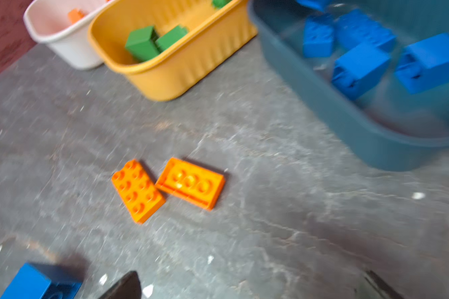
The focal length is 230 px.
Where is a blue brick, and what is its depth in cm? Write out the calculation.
Position in the image: (361, 66)
Opposite edges: (348, 52), (373, 87)
Size in the image = sqrt((373 - 348)^2 + (87 - 52)^2) = 43 px
True size ≈ 4.3 cm
Depth = focal length * true size / size in the image = 230 * 4.3 / 43 = 23.0 cm
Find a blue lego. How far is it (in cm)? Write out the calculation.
Position in the image: (433, 59)
Opposite edges: (423, 39), (440, 84)
Size in the image = sqrt((440 - 423)^2 + (84 - 39)^2) = 48 px
True size ≈ 4.3 cm
Depth = focal length * true size / size in the image = 230 * 4.3 / 48 = 20.6 cm
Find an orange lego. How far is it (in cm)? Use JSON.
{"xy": [142, 199], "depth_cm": 22.8}
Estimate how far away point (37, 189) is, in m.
0.28
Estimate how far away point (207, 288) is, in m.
0.19
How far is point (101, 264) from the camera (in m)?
0.22
